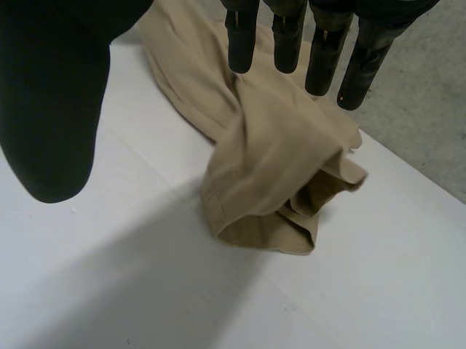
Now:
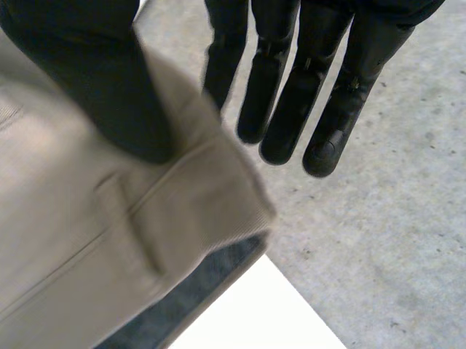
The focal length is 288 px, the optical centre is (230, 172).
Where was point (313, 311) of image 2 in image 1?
[380, 144]
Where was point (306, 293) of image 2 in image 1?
[371, 130]
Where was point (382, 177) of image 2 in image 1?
out of view
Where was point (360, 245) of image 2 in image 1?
[425, 67]
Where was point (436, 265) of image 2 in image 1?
out of view
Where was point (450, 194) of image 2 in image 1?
out of view
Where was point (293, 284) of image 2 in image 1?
[358, 125]
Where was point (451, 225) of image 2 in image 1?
out of view
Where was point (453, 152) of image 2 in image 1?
out of view
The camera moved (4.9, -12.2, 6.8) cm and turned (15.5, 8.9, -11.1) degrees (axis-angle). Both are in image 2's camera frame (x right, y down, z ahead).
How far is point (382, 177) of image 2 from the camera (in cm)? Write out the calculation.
Same point in image 1: out of view, so can't triangulate
Estimated depth ≈ 55.5 cm
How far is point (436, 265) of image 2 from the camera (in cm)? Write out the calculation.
Same point in image 1: out of view, so can't triangulate
Estimated depth ≈ 51.5 cm
